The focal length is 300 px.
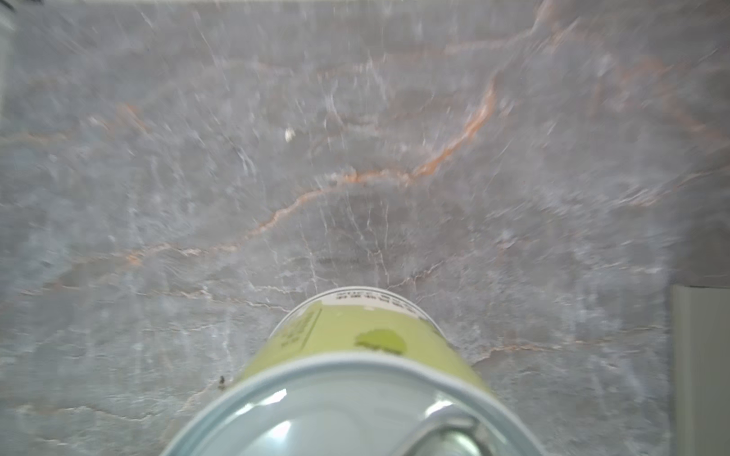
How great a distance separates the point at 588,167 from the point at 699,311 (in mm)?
91

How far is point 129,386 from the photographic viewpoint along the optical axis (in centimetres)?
19.6

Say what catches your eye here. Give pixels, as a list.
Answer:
- green can [362, 342]

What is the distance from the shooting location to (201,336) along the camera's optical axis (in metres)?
0.20

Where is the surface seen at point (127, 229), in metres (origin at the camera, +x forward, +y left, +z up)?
(0.207, 0.168, -0.001)

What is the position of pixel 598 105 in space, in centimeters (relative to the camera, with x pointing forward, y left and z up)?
(19.9, -14.8, 7.3)

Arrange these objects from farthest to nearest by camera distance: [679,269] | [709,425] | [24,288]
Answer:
1. [24,288]
2. [679,269]
3. [709,425]

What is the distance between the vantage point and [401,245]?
19.6 cm

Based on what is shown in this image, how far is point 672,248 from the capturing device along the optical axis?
0.19 metres

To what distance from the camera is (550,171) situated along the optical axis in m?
0.20

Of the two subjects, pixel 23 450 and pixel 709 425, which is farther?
pixel 23 450

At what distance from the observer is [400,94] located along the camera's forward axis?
20.7 centimetres

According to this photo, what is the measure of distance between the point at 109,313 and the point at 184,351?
6.1 centimetres

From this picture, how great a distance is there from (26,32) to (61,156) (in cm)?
10.1

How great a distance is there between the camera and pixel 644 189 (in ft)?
0.63

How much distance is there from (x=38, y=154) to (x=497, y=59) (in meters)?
0.34

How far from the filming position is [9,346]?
20.4 cm

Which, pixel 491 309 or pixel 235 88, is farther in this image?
pixel 235 88
